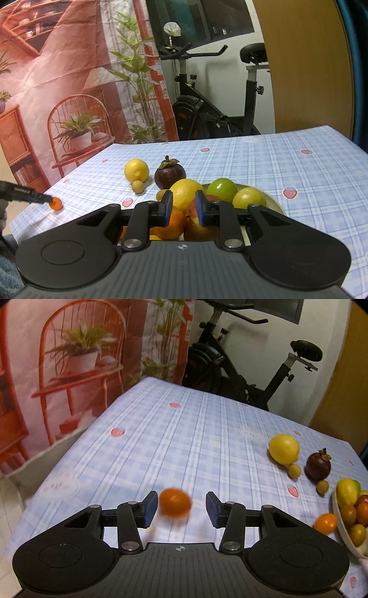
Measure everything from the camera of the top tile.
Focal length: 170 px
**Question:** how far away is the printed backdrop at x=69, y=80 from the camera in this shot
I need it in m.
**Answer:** Maybe 0.751 m.

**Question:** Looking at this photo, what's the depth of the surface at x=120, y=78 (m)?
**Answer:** It's roughly 0.956 m from the lens.

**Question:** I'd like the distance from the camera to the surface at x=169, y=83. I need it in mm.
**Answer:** Maybe 1432 mm.

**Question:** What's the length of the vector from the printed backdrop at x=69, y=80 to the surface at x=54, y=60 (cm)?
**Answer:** My estimate is 16.5 cm.

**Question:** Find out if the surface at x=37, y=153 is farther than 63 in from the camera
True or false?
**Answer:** false

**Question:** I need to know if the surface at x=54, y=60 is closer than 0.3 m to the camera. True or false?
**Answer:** false

